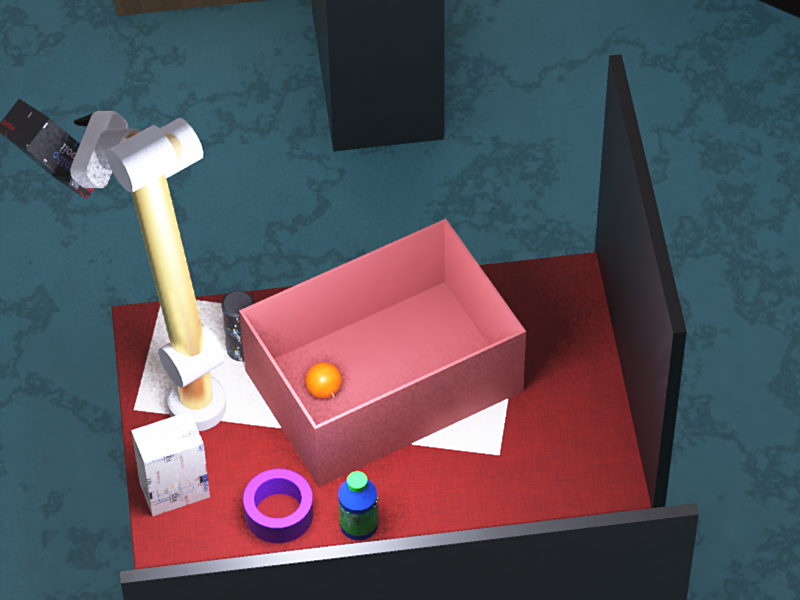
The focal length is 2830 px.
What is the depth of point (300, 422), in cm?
446.5
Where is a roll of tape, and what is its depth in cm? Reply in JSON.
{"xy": [273, 487], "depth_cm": 450.9}
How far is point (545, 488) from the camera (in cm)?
452.8
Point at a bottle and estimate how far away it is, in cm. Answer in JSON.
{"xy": [358, 507], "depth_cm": 439.9}
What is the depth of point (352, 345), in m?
4.69
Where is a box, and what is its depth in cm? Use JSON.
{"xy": [41, 141], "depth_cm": 445.5}
